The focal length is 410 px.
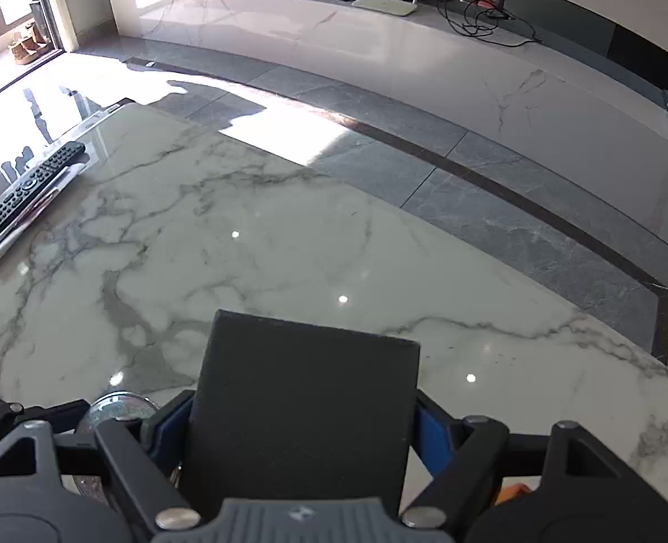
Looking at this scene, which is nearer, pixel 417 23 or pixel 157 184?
pixel 157 184

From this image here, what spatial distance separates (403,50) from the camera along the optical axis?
119.4cm

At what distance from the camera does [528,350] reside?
13.30 inches

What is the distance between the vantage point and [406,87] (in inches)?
50.71

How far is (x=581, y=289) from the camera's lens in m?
0.886

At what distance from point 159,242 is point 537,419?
0.390 metres

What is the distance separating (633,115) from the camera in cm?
88.2

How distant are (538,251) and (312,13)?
106.5 cm

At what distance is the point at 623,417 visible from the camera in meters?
0.296

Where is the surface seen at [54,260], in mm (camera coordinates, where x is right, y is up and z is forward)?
(-305, 16, 387)

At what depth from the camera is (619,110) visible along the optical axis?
2.910ft

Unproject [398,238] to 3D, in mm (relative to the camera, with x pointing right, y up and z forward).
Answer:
(64, 32, 412)

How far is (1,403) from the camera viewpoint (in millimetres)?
160

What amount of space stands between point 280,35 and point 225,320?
1.595 metres

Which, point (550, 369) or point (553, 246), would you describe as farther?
point (553, 246)

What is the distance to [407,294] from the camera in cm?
37.1

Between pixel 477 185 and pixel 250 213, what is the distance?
32.85 inches

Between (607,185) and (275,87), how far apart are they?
1154 millimetres

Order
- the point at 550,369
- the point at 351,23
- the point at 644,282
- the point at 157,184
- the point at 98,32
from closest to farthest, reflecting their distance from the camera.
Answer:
the point at 550,369
the point at 157,184
the point at 644,282
the point at 351,23
the point at 98,32

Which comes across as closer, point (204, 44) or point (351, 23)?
point (351, 23)

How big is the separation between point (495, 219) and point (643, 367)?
72.5cm

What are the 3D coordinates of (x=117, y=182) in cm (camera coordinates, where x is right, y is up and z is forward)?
(-26.5, 11.4, 46.4)

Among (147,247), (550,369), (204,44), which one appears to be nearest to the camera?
(550,369)
